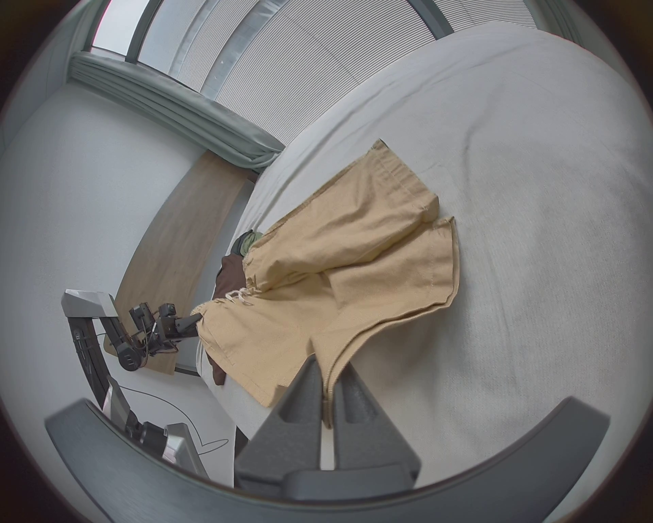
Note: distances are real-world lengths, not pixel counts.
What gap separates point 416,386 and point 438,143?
31.7 cm

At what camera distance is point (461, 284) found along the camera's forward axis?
0.14 m

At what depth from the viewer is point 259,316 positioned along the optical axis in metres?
0.28

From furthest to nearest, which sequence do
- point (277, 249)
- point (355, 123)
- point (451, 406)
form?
1. point (355, 123)
2. point (277, 249)
3. point (451, 406)

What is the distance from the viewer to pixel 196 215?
36.20 inches

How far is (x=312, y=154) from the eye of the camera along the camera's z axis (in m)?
0.57

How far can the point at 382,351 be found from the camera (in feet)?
0.56

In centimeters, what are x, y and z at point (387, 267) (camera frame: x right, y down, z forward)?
(6.4, 0.5, 17.8)

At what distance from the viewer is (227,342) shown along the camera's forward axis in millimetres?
252

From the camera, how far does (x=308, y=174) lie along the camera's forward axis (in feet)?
1.70

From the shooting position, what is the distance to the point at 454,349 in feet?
0.40

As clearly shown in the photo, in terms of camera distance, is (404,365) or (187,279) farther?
(187,279)

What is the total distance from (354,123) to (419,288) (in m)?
0.54

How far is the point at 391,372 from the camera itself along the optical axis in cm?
15.3

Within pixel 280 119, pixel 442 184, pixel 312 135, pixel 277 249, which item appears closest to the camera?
pixel 442 184

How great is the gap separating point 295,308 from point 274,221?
37.7cm

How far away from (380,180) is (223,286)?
0.56 metres

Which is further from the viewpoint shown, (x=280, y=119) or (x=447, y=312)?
(x=280, y=119)

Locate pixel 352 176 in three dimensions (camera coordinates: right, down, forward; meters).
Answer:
(0.053, -0.169, 0.326)

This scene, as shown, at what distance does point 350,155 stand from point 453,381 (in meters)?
0.45

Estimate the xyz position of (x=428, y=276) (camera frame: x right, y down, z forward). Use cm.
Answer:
(9.5, 1.3, 14.8)

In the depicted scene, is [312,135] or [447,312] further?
[312,135]

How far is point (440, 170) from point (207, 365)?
907mm
